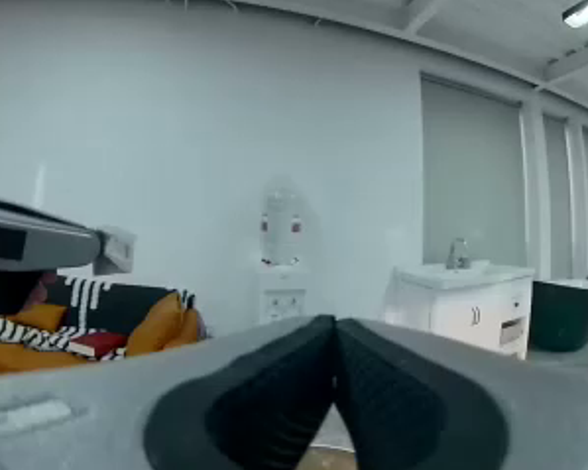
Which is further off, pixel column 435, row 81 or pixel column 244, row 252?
Pixel column 435, row 81
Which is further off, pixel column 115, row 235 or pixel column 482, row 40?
Pixel column 482, row 40
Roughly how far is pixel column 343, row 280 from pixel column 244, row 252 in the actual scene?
0.73 m
